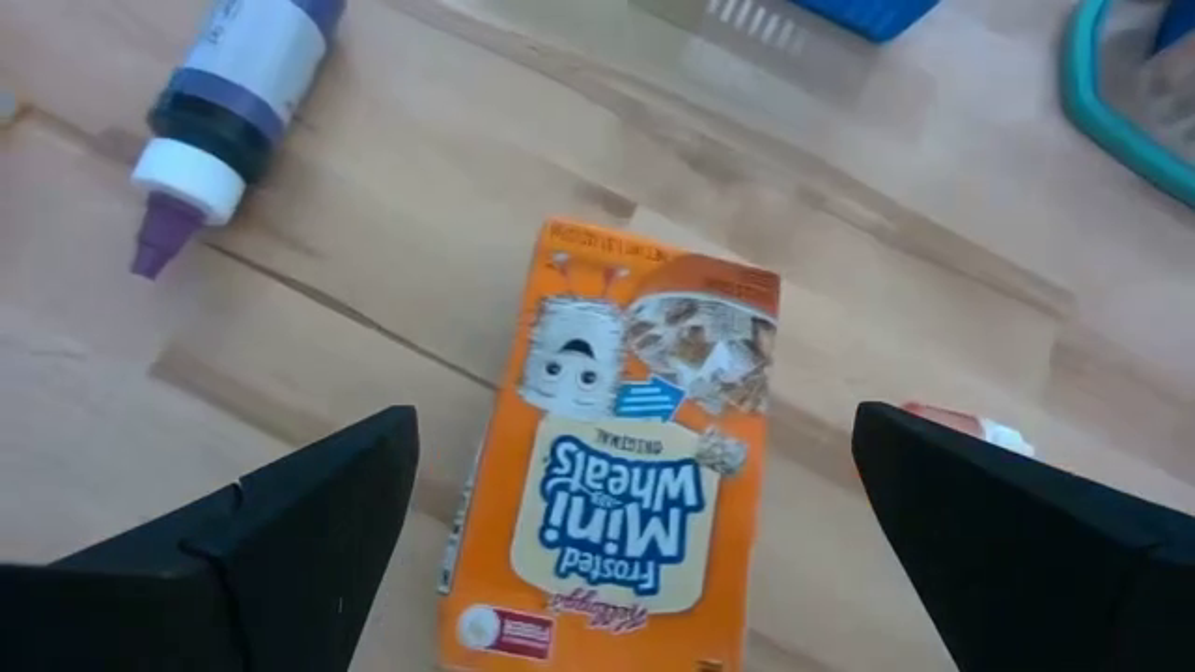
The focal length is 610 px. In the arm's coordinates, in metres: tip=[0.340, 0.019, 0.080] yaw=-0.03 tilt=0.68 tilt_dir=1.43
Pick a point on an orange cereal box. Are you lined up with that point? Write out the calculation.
Orange cereal box: pixel (626, 460)
Where the gripper would land if lowered vertically: (617, 467)
Error right in the picture ≈ 0.002 m
Error up in the picture ≈ 0.002 m
Picture right, in the arm's axes = (cos(yaw), sin(yaw)) = (cos(-0.03), sin(-0.03)) = (1.000, -0.030)
Picture up, in the arm's axes = (-sin(yaw), cos(yaw)) = (0.030, 1.000)
Move = error right × picture right + error up × picture up = 0.002 × (1.000, -0.030) + 0.002 × (0.030, 1.000) = (0.002, 0.002) m
Target = tip + move = (0.340, 0.019) + (0.002, 0.002) = (0.342, 0.021) m
Distance to move = √(0.002² + 0.002²) = 0.003 m
Lined up (within 0.02 m)? 0.003 < 0.02, so yes
